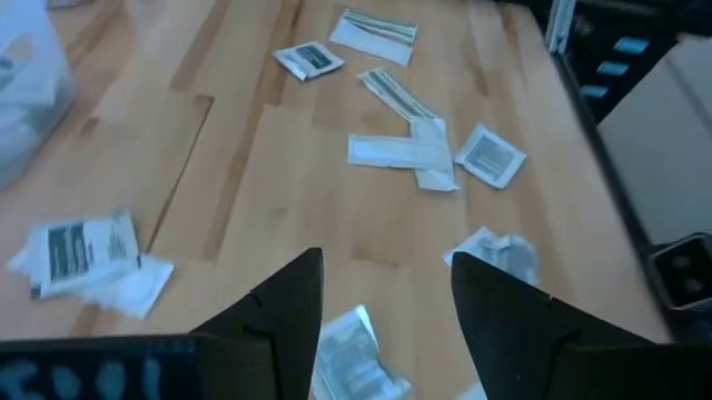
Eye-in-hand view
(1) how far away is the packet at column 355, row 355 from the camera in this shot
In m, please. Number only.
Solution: 0.212
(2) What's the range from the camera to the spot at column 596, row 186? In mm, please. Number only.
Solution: 324
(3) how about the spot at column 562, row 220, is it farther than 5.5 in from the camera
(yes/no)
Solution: yes
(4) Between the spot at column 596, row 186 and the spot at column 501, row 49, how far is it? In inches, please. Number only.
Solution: 8.1
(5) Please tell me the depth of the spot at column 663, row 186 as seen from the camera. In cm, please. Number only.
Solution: 157.5
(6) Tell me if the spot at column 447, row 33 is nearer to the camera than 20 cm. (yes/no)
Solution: no
